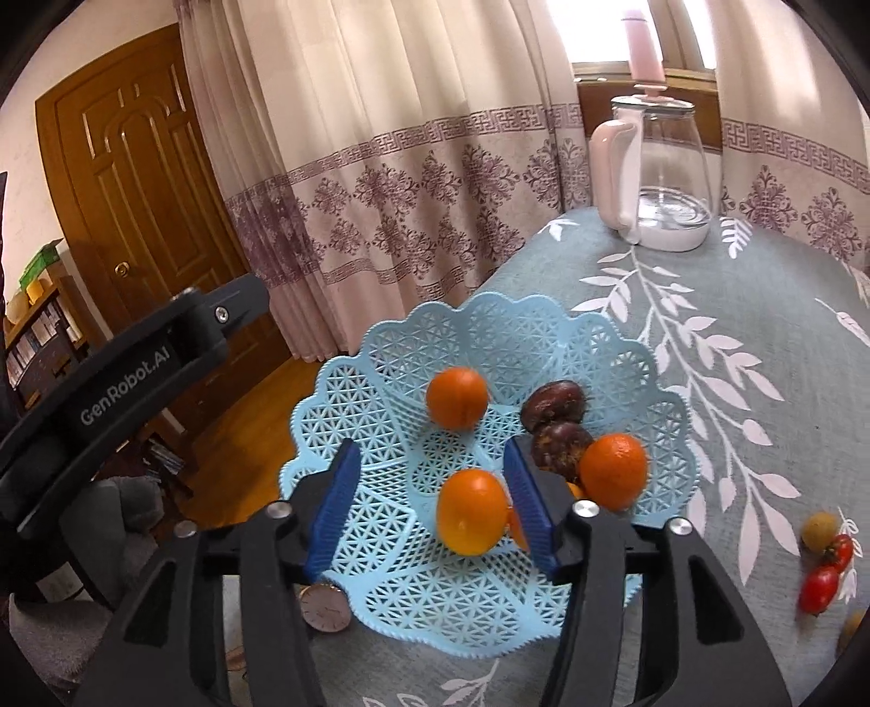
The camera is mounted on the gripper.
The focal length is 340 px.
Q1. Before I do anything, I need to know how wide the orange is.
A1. The orange: about 0.04 m.

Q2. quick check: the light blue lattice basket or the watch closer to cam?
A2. Closer: the watch

